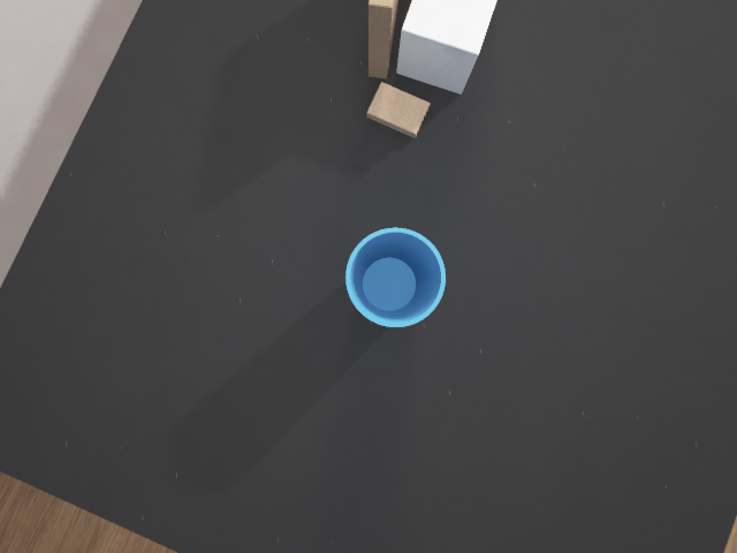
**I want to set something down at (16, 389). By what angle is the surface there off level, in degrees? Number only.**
0

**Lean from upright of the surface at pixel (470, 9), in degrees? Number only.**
90

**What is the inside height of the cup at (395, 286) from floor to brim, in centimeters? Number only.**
9.9

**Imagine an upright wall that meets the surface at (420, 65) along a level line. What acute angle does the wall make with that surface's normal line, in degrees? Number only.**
90

